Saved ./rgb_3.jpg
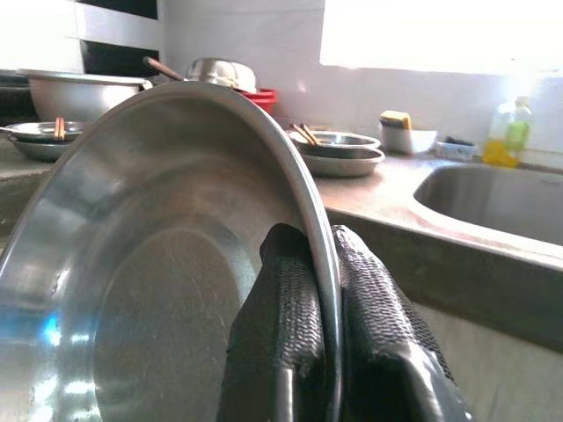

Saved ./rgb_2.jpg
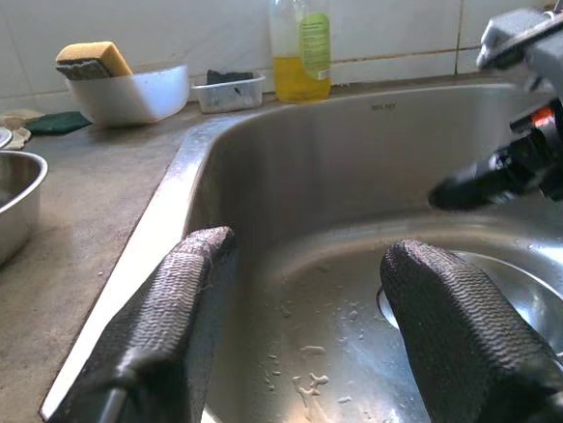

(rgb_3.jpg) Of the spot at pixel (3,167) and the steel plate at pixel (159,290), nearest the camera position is the steel plate at pixel (159,290).
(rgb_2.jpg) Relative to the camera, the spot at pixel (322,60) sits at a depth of 45.8 cm.
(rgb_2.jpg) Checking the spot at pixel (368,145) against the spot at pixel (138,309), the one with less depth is the spot at pixel (138,309).
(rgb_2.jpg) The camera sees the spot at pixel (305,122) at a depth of 47.9 cm.
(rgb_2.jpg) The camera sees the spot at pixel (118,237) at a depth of 20.7 cm.
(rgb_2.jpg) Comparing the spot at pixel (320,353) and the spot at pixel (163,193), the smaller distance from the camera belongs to the spot at pixel (163,193).
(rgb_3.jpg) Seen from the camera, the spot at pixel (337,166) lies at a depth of 55.2 cm.
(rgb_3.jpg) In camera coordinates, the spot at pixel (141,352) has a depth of 14.6 cm.
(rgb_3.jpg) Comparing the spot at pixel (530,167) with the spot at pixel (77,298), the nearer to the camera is the spot at pixel (77,298).
